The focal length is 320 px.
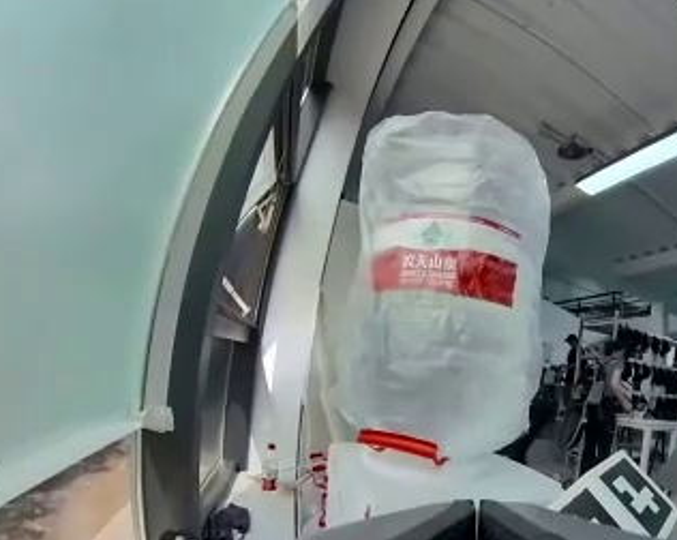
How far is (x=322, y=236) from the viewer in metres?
1.850

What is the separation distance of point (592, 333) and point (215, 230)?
4026 millimetres

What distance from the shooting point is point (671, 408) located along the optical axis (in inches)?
87.04

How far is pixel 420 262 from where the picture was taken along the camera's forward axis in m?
0.369

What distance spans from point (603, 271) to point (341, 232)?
3.934 metres

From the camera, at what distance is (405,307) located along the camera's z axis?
0.360m

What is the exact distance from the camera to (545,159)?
92.79 inches

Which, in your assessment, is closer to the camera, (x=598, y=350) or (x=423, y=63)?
(x=423, y=63)

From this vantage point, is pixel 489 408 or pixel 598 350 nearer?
pixel 489 408

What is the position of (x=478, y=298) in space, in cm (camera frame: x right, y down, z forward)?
(15.1, 2.9, 33.4)

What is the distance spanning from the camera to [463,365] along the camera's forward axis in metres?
0.321

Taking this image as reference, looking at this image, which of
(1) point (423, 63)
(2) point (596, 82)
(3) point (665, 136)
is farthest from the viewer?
(1) point (423, 63)

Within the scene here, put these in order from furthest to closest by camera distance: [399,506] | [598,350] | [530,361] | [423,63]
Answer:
[598,350]
[423,63]
[530,361]
[399,506]

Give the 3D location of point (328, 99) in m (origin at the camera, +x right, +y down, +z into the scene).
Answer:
(-0.109, -1.064, 2.087)

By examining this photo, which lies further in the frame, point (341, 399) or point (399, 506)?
point (341, 399)

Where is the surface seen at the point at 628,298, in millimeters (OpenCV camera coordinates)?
(4108, 234, 3439)

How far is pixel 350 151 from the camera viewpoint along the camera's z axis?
2.008m

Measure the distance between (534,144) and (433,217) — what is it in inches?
99.45

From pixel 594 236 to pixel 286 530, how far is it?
3.935 metres

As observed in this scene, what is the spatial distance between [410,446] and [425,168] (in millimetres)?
336

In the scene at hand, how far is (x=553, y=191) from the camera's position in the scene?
2.641m

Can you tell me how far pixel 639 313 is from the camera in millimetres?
3135

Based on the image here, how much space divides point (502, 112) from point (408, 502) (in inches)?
100.82
